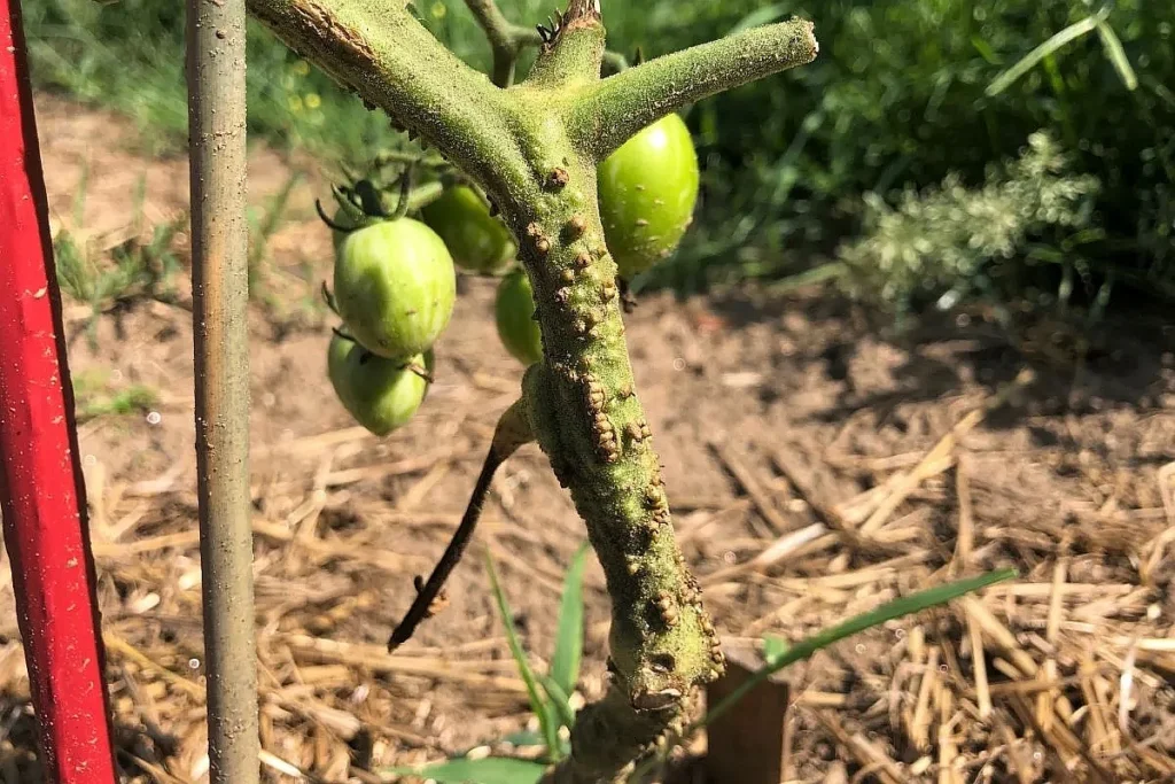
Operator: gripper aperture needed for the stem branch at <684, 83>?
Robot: Approximately 1.3 centimeters.
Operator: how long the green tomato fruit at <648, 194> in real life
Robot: Approximately 5.0 centimeters.
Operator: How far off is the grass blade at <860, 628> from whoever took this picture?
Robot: Approximately 44.2 centimeters.
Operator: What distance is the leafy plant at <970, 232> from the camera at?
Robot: Approximately 99.2 centimeters.
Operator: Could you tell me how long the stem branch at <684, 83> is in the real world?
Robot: Approximately 6.6 centimeters.
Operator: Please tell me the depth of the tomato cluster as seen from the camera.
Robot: Approximately 48.9 centimeters.
